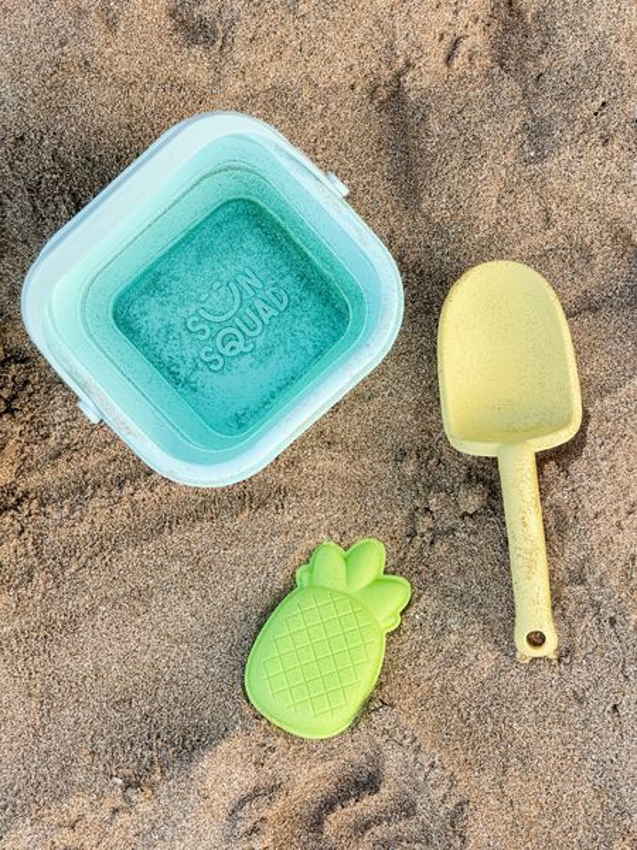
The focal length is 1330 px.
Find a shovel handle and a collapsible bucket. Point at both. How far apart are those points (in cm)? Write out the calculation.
Shovel handle: at (527, 551), depth ≈ 75.3 cm
Collapsible bucket: at (213, 299), depth ≈ 77.1 cm
Gap in the image plane ≈ 23.0 cm
Depth gap = 77.1 - 75.3 = 1.8 cm
Straight-line distance = √(gap in the image plane² + depth gap²) = √(23.0² + 1.8²) = 23.1 cm
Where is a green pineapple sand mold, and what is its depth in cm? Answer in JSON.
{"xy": [326, 641], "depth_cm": 77.0}
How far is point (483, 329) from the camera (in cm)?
76.6
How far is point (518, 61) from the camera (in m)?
0.78
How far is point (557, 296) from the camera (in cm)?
77.1
